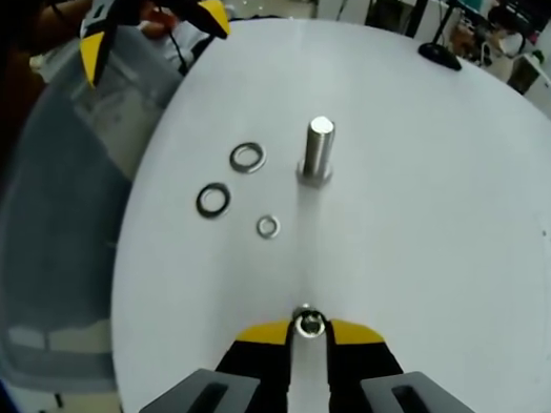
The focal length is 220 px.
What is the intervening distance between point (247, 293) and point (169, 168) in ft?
0.50

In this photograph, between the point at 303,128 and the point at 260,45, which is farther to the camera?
the point at 260,45

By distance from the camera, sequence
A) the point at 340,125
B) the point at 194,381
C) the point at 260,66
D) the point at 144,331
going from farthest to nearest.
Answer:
1. the point at 260,66
2. the point at 340,125
3. the point at 144,331
4. the point at 194,381

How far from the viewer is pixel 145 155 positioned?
23.1cm

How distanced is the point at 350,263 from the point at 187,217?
148 millimetres

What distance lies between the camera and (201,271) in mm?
173

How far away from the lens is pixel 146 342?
0.15m

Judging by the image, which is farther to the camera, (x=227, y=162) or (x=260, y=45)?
(x=260, y=45)

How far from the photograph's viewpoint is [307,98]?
242 mm

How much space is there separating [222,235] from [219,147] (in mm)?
94

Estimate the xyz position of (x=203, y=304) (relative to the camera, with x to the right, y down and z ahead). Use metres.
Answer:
(-0.061, 0.078, 0.162)

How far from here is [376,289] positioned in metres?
0.16

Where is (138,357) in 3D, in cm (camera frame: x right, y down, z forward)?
(-13.7, 13.7, 14.4)

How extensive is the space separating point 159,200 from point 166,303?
10.0cm

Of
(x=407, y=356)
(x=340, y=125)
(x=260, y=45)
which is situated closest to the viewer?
(x=407, y=356)

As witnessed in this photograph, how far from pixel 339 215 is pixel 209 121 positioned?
0.587 ft

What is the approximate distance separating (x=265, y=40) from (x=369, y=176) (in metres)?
0.32

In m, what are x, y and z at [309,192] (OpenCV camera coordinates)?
(0.030, -0.012, 0.193)

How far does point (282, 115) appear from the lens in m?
0.23

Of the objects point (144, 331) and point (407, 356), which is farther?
point (144, 331)

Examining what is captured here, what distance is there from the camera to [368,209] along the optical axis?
0.18 metres

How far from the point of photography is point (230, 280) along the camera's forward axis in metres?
0.17

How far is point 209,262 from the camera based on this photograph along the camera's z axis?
0.577 feet
